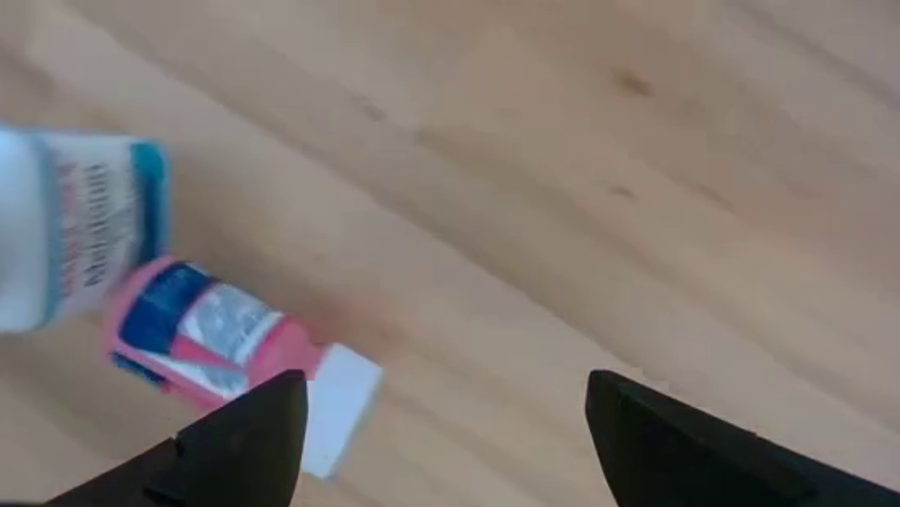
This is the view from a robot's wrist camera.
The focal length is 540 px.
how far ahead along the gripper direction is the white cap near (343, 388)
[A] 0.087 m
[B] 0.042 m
B
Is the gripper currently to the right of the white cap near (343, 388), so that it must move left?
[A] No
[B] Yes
B
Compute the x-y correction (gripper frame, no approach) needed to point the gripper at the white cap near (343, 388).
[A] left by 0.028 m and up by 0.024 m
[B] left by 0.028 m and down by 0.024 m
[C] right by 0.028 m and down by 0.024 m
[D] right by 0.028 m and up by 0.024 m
B
